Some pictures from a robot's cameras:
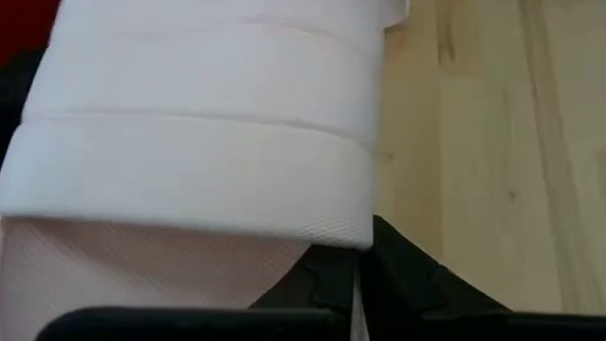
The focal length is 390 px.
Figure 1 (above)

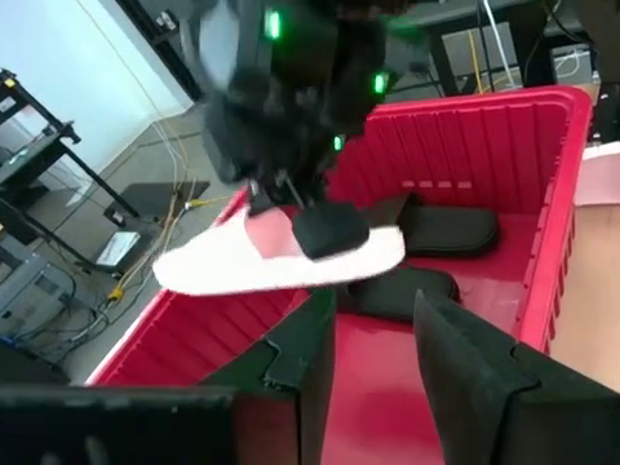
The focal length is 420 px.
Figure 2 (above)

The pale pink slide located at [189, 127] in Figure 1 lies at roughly ninety millimetres from the camera.
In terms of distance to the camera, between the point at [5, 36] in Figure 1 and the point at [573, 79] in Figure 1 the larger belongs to the point at [5, 36] in Figure 1.
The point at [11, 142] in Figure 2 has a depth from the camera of three thousand two hundred forty-eight millimetres.
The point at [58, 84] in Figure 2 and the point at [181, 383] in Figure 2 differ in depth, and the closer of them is the point at [181, 383] in Figure 2.
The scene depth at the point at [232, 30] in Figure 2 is two hundred thirty-eight millimetres.
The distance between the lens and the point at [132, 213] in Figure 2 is three thousand five hundred ninety millimetres.
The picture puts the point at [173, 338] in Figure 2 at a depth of five hundred fifty-two millimetres.
